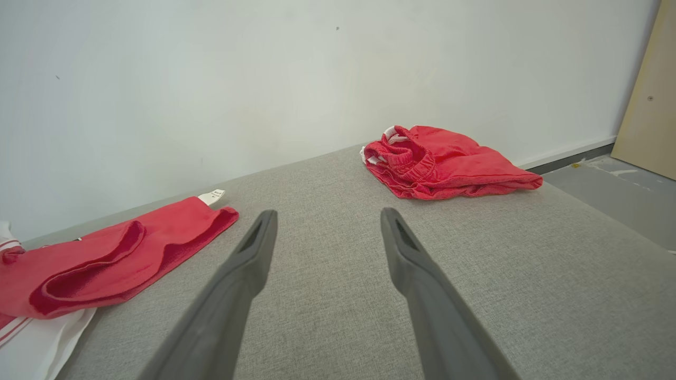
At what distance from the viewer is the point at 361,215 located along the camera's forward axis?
290 millimetres

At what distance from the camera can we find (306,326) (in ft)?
0.624

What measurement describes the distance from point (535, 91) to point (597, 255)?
27.41 inches

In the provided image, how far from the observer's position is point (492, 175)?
27.7cm

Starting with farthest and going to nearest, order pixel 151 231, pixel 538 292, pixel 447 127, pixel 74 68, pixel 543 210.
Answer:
1. pixel 447 127
2. pixel 74 68
3. pixel 151 231
4. pixel 543 210
5. pixel 538 292

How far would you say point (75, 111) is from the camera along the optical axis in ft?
1.737

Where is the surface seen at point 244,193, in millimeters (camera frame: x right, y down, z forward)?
(-141, 6, 392)

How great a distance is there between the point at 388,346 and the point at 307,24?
606 millimetres

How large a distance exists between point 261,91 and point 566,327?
2.037 feet

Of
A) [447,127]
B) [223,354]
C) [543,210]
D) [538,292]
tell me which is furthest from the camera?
[447,127]

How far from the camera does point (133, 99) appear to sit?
54.5 cm

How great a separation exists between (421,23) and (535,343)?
0.652 metres

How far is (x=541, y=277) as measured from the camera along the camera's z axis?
194mm

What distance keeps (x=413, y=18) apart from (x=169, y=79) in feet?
1.767

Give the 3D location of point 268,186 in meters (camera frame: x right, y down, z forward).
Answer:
(-0.106, -0.005, 0.398)

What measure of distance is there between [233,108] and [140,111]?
19.1 centimetres

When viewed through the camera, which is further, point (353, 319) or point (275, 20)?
point (275, 20)

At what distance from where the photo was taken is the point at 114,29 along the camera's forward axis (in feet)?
1.622

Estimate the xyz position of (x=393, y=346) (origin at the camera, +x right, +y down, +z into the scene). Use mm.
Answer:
(38, 108, 168)

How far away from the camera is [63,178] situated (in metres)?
0.572

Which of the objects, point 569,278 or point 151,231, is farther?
point 151,231

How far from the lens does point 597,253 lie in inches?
8.03

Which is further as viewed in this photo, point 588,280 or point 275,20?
point 275,20
